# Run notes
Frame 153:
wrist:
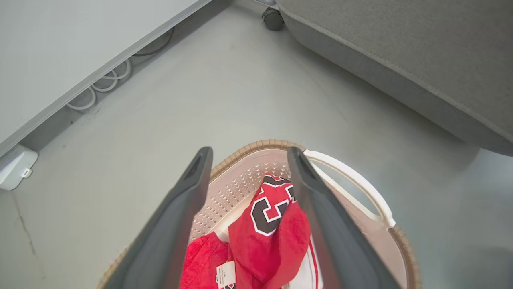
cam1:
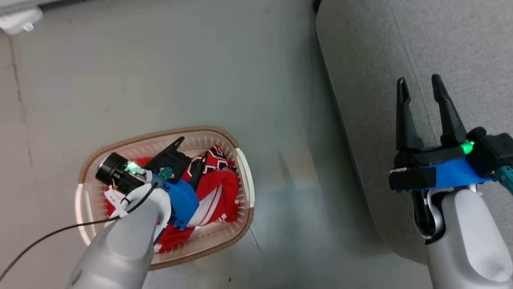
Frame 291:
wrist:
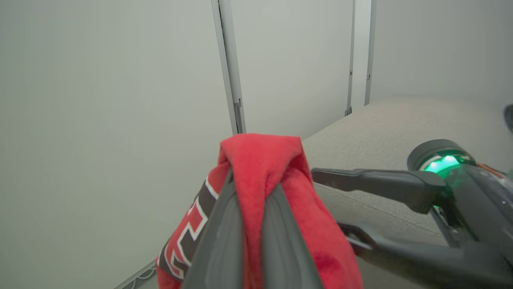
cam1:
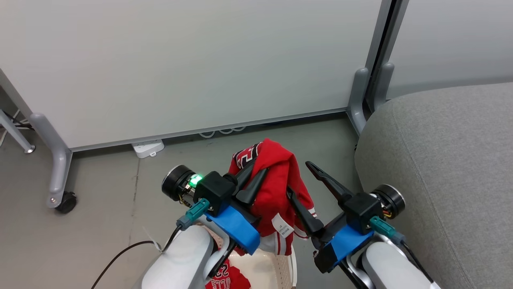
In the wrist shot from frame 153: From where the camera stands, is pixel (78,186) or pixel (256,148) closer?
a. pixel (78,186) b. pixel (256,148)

b

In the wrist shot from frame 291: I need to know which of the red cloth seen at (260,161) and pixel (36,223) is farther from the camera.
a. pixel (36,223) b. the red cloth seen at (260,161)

a

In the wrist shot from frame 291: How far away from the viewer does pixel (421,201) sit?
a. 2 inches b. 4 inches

b

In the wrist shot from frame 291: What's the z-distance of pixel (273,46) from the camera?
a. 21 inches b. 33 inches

b

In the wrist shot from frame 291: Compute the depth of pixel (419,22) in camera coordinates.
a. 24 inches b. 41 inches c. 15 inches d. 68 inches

b

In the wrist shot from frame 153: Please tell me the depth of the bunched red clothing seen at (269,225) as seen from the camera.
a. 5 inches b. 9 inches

b

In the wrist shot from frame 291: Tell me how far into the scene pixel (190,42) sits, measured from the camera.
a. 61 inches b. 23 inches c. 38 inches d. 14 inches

b

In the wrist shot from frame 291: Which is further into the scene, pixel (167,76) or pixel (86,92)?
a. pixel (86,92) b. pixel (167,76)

b

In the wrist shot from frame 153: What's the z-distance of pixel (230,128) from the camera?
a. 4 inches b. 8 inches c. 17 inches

c

